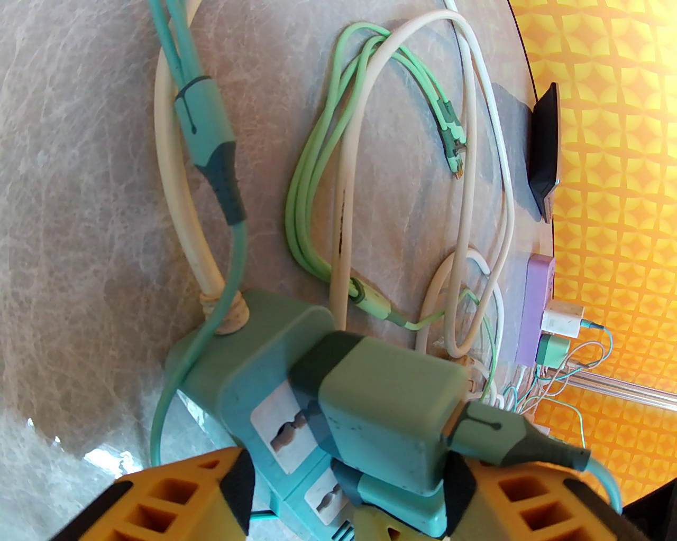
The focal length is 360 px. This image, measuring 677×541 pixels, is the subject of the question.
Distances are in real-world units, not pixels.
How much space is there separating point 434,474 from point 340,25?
0.570ft

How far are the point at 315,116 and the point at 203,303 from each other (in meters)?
0.083

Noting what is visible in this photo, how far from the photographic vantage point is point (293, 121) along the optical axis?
122 millimetres

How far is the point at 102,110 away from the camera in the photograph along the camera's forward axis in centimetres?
7.2

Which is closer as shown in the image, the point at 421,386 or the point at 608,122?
the point at 421,386

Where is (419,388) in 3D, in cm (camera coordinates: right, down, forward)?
(2.0, 2.5, 8.3)

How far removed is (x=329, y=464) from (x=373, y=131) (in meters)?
0.143

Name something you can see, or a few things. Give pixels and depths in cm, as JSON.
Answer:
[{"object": "teal plug", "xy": [386, 402], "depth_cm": 8.1}]

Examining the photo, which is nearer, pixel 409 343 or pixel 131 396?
pixel 131 396

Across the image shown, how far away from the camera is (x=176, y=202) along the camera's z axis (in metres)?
0.088

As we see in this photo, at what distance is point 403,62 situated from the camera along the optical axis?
0.509 feet

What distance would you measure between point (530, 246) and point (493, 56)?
0.835 ft

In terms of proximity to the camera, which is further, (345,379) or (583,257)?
(583,257)

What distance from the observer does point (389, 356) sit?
94 millimetres

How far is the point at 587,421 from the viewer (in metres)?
0.730

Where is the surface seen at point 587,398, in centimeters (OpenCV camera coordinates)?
(70.4, 32.4, 77.1)

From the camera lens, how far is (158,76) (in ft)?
0.257

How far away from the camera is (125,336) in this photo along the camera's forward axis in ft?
0.300
